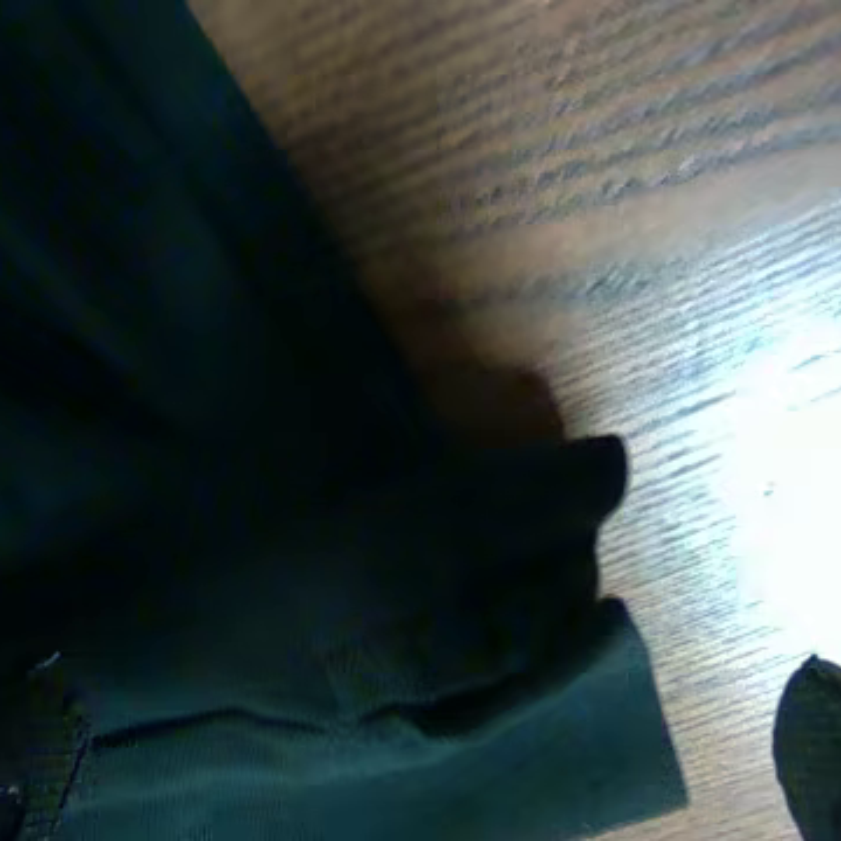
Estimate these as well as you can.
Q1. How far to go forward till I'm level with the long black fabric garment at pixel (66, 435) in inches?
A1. 1.5 in

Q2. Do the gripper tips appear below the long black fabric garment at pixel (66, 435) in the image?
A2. Yes

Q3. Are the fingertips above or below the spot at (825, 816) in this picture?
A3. Above

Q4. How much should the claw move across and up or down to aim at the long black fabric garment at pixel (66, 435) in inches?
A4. Left: 2.3 in / up: 0.7 in

